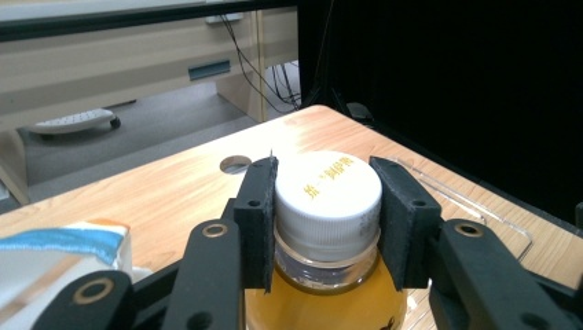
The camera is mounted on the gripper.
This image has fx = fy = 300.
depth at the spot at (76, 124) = 158.5 centimetres
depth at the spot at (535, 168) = 100.0 centimetres
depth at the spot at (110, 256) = 15.5 centimetres
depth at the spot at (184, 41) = 131.7 centimetres
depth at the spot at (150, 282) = 6.5 centimetres
